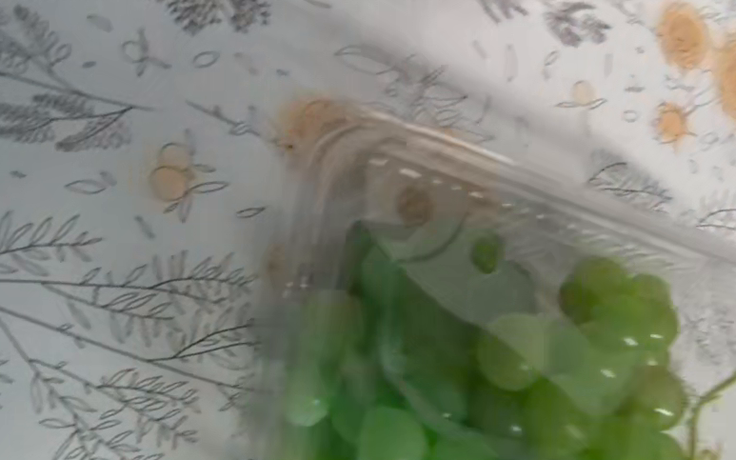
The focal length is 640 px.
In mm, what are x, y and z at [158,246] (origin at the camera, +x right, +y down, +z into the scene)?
(-60, 5, 193)

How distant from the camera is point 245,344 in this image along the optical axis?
19.9cm

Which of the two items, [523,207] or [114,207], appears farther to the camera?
[523,207]

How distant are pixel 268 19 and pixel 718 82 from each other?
203 mm

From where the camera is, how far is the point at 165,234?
0.194 meters

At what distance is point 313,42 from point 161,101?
52mm

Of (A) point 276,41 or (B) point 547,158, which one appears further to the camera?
(B) point 547,158

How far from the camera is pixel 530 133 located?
24.5cm

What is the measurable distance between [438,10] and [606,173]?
0.297 feet

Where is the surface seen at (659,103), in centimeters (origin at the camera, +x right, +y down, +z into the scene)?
(12.5, -5.0, 27.1)

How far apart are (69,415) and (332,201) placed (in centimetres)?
9.7

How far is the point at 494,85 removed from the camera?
0.241 meters

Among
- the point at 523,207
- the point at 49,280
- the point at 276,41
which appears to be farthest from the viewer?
the point at 523,207

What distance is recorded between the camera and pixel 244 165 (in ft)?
0.672

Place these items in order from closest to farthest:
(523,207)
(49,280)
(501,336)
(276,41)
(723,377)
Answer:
(501,336) < (49,280) < (276,41) < (523,207) < (723,377)

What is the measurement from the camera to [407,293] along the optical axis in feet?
0.572

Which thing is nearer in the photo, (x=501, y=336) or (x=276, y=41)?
(x=501, y=336)

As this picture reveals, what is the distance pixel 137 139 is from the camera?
0.640 ft

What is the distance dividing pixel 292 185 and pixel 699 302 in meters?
0.183

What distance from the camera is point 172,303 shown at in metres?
0.193

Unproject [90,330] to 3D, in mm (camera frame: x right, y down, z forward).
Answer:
(-77, 27, 185)

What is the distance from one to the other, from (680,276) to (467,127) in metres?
0.115

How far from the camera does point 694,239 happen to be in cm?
27.1
